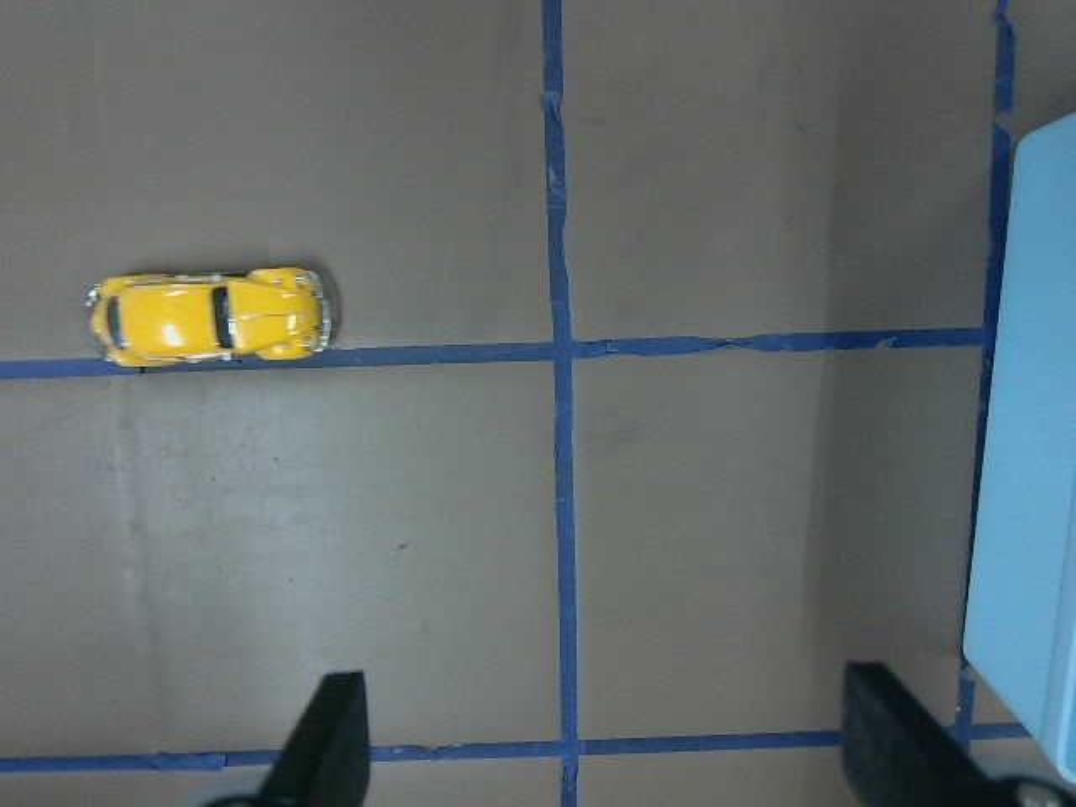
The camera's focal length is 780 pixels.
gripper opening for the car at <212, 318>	46 mm.
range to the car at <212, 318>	398 mm.
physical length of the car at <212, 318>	129 mm.
